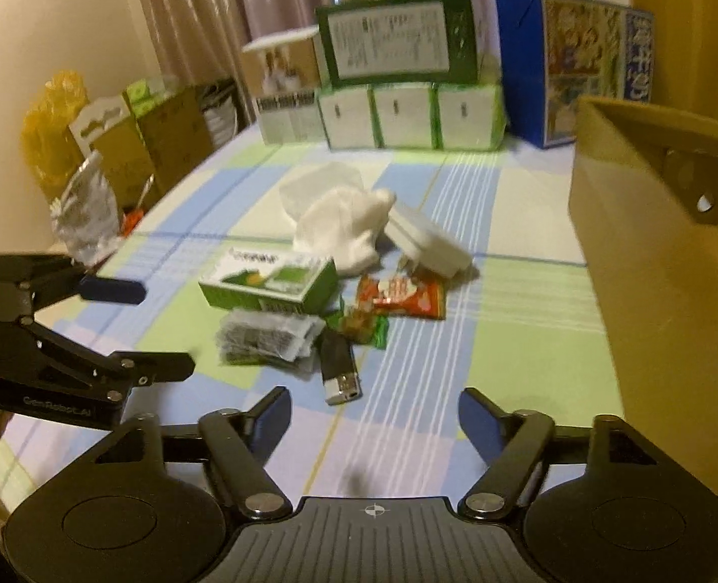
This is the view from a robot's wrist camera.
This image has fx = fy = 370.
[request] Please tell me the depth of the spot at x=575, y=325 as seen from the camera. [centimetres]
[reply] Around 25.0 cm.
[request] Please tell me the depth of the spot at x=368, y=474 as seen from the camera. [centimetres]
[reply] Around 20.2 cm.
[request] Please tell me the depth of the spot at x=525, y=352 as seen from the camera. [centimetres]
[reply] Around 24.4 cm.
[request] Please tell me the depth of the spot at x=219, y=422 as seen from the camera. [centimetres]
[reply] Around 8.8 cm.
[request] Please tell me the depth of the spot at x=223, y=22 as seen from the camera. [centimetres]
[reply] Around 127.1 cm.
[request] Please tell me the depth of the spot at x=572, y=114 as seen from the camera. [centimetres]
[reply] Around 42.7 cm.
